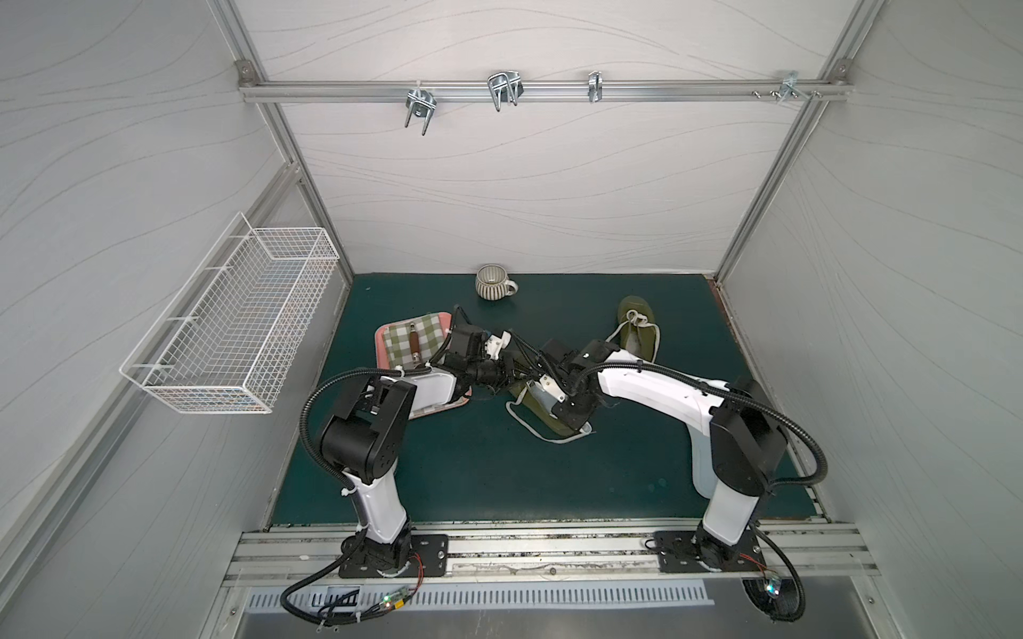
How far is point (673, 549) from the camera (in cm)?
75.7
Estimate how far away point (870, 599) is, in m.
0.714
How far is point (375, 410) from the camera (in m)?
0.554
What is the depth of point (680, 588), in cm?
72.2
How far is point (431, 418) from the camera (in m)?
0.920
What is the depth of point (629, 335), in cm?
102.5
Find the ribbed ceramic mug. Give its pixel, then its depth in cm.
(492, 282), 113.4 cm
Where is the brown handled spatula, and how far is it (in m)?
(413, 338), 1.062 m
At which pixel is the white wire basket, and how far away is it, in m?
(269, 284), 0.775 m
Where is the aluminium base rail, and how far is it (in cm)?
(479, 553), 76.5 cm
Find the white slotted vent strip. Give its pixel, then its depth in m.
(700, 596), 0.717 m
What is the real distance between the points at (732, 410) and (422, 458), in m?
0.656
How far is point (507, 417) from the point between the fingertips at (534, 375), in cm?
12.5
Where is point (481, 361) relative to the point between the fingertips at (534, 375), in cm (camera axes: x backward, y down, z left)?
6.8, -4.2, 11.6
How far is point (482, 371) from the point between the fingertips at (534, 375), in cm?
14.1
